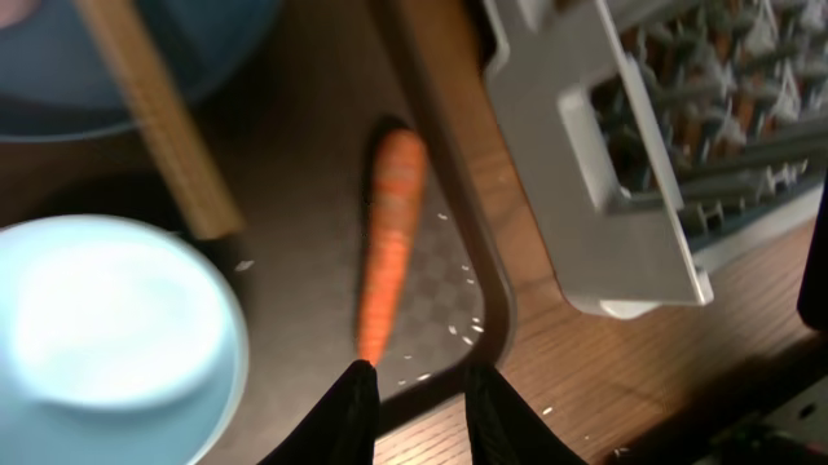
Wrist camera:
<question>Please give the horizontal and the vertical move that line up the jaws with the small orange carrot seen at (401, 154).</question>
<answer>left by 0.8 centimeters, up by 1.3 centimeters</answer>
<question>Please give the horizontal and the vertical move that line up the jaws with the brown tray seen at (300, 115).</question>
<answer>left by 6.4 centimeters, up by 2.9 centimeters</answer>
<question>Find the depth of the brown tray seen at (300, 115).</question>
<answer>about 23.1 centimeters</answer>
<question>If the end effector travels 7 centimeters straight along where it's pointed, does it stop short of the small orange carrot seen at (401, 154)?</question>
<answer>yep</answer>
